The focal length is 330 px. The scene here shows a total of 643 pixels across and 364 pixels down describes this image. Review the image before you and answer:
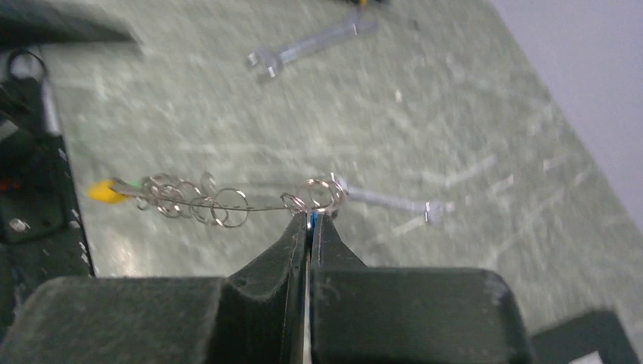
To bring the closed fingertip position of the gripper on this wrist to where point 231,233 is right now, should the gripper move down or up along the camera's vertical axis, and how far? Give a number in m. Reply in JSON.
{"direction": "down", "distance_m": 0.043}

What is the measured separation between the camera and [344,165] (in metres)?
0.440

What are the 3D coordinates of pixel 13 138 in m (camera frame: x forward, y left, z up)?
(0.323, 0.311, 0.042)

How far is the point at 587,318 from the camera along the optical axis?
1.344ft

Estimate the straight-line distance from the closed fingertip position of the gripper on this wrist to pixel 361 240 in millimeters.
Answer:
272

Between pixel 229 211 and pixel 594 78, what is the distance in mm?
564

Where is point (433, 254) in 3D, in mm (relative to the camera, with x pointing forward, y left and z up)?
(423, -136, -95)

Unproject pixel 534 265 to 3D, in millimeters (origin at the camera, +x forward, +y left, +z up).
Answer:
(444, -282, -116)

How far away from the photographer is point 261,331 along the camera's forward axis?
5.2cm

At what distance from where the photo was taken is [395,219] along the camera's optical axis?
0.428 m

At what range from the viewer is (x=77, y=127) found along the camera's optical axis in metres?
0.392

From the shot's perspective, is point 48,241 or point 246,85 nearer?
point 48,241

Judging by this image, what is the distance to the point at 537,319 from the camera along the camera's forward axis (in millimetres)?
420

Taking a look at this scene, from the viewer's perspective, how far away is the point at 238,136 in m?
0.425

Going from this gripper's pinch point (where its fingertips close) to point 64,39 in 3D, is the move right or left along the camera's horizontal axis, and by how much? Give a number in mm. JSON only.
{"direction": "left", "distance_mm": 80}

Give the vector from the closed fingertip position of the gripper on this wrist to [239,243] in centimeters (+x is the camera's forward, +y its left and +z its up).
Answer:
(23.4, 9.7, -5.4)

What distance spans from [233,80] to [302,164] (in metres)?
0.152

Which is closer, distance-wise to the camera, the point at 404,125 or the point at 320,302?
the point at 320,302

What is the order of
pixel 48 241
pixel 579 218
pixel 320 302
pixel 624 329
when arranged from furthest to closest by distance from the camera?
pixel 579 218, pixel 624 329, pixel 48 241, pixel 320 302

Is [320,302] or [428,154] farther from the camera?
[428,154]

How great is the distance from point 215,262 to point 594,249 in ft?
1.716

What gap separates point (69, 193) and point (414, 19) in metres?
0.552

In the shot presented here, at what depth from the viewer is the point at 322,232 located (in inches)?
4.58

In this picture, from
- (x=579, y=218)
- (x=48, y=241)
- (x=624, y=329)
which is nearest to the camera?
(x=48, y=241)

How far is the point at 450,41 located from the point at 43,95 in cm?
58.5

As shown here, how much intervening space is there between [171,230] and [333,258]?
33.7cm

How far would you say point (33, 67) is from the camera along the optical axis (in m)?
0.399
